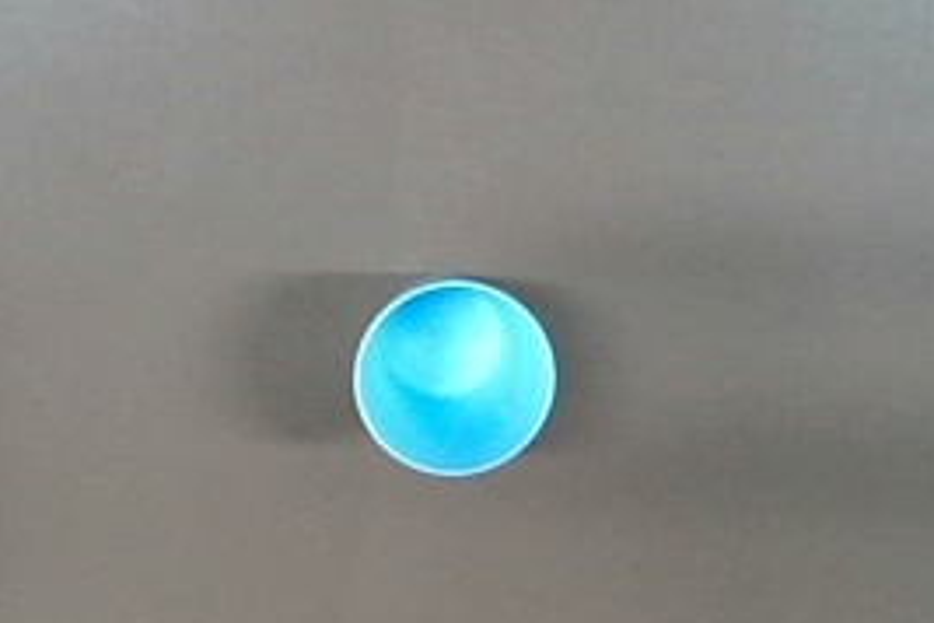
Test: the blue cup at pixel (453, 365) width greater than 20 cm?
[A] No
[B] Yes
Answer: A
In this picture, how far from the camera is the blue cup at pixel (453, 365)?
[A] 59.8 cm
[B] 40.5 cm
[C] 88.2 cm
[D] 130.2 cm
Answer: A
